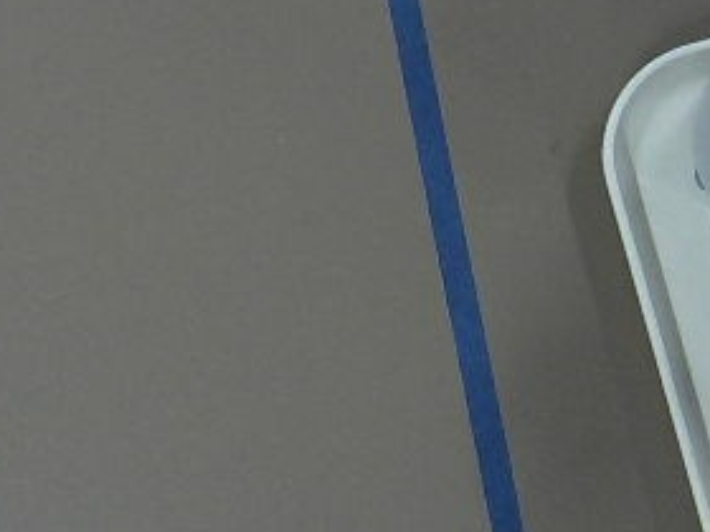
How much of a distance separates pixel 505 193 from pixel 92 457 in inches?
6.20

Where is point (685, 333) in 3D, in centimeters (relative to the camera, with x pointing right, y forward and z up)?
(10.3, 37.9, -2.1)

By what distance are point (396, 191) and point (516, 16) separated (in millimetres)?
68

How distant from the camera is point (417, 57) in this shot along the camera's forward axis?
375 millimetres

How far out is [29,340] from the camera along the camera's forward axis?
0.381 m

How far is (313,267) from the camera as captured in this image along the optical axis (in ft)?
1.247

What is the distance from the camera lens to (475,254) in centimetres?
38.0

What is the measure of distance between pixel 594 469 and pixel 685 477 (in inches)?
1.11

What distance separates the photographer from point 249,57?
0.376m

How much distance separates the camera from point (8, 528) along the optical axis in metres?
0.385

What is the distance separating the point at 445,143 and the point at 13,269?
5.72 inches

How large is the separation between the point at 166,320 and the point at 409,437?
0.086 meters

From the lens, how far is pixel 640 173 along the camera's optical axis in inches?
14.81

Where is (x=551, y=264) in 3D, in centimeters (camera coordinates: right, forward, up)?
(6.2, 38.0, 0.1)

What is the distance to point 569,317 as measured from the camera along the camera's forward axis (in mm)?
381

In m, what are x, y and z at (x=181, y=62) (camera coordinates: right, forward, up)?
(-0.056, 0.375, 0.066)

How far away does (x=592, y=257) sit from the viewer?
0.380 meters

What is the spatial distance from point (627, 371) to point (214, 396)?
0.131 m
